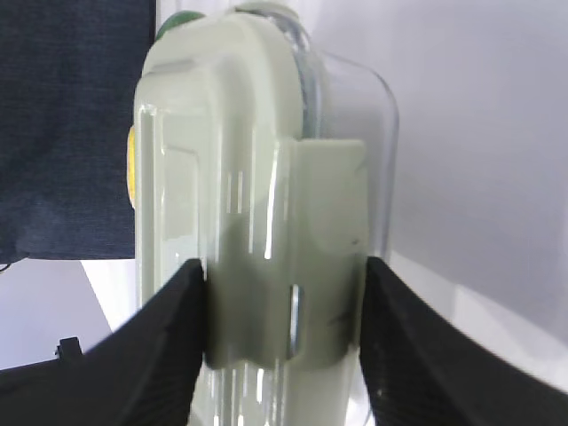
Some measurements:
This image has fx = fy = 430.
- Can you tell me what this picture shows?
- A close-up view shows two black gripper fingertips around a pale green, rounded plastic object with clear plastic beside it, over a light surface with a dark patch in the upper left corner.
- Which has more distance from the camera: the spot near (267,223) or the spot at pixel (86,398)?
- The spot near (267,223)
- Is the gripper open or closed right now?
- The black fingertips are apart, with a pale green plastic object between them.
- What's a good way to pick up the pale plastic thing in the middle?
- Grip its sides gently but firmly.
